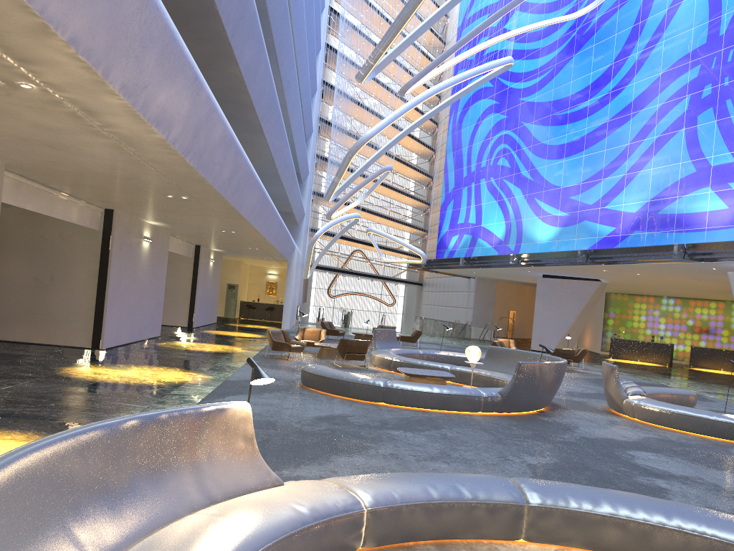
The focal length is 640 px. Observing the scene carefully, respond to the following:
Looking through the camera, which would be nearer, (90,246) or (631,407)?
(631,407)

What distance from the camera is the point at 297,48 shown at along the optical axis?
80.4 feet

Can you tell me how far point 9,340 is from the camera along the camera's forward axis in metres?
15.3

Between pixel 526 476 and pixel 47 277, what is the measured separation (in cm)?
1287

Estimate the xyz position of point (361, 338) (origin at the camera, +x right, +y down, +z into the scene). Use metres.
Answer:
(-0.23, 1.75, 27.08)

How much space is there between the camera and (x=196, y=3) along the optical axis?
11194mm

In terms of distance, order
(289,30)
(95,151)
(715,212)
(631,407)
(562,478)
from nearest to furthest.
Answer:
(562,478)
(95,151)
(631,407)
(289,30)
(715,212)

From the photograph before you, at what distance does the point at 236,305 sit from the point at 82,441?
35777mm

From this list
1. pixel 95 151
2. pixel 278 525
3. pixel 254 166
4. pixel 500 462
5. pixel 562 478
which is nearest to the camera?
pixel 278 525

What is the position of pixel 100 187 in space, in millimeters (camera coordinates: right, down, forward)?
(-5029, -2068, 11997)

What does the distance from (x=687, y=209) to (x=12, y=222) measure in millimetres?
21942

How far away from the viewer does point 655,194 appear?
24901 mm

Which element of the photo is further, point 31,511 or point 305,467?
point 305,467

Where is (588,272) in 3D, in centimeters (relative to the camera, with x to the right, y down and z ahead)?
(1060, -119, 3037)

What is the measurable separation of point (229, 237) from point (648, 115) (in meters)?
17.4

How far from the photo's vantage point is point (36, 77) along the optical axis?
552 centimetres

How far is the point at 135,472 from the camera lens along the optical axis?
3673 millimetres

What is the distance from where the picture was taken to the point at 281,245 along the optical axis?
25.2 meters

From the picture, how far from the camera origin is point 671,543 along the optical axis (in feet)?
15.3

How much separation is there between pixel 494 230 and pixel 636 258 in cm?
1270

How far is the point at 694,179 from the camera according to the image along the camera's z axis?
76.2ft

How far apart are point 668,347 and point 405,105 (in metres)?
18.8

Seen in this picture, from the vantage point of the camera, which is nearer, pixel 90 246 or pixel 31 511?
pixel 31 511
